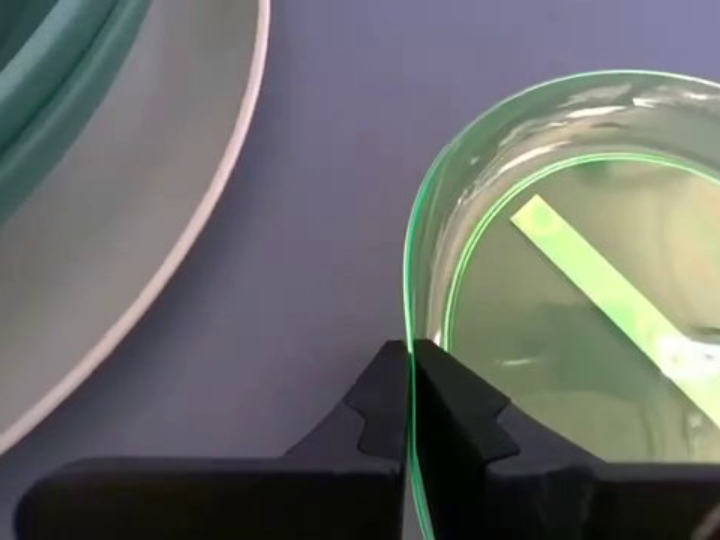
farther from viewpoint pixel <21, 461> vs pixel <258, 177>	Pixel <258, 177>
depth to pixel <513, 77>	13.6 centimeters
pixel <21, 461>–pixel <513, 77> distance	14.8 centimeters
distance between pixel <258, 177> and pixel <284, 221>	1.2 centimeters
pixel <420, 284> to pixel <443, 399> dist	4.6 centimeters
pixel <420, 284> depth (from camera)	11.9 centimeters
